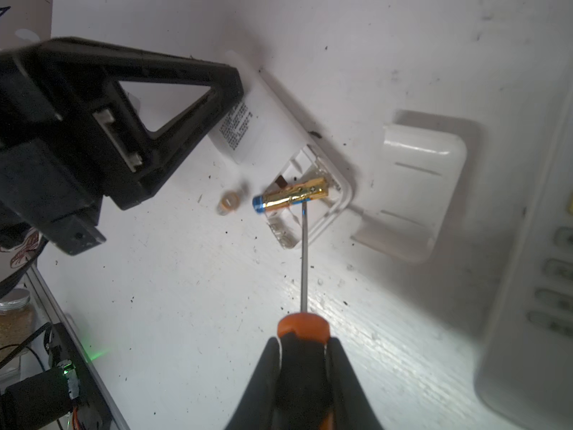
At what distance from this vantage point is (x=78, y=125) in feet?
0.34

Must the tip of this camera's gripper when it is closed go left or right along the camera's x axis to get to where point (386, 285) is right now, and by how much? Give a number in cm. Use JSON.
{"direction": "right", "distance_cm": 4.6}

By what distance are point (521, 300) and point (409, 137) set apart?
7.3 centimetres

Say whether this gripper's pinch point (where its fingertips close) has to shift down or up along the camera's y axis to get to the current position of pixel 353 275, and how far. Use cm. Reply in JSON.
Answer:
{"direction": "up", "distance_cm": 1.8}

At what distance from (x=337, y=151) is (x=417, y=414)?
0.432 ft

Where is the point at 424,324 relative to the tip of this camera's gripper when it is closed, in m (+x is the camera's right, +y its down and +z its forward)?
(0.060, 0.000, 0.017)

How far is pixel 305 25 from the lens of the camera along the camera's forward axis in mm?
138

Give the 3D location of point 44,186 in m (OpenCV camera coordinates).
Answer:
(-0.086, -0.010, 0.093)

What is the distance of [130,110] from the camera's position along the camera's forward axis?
11.9 centimetres

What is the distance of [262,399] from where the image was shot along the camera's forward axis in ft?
0.22

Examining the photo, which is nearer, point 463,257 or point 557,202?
point 557,202

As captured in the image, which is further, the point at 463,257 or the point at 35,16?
the point at 35,16

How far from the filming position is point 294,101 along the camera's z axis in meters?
0.15

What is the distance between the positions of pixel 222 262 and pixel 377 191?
128 mm

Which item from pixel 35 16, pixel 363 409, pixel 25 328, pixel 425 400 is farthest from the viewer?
pixel 25 328

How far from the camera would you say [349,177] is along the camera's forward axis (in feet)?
0.42

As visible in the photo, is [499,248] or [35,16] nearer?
[499,248]

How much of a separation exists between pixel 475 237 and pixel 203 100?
15.5cm

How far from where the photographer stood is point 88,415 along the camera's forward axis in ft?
1.13

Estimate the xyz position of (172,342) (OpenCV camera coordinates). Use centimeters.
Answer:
(-10.6, 11.2, 23.9)

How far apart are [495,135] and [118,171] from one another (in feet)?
0.54

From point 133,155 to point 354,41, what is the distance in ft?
0.41

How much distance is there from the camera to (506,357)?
84 millimetres

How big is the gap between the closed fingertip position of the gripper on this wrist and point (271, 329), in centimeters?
7.7

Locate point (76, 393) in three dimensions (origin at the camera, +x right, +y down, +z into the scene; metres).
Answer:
(-0.286, 0.229, 0.357)

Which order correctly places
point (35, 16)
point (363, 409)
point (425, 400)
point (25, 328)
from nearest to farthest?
point (363, 409) → point (425, 400) → point (35, 16) → point (25, 328)

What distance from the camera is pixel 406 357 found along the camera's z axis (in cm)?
11.8
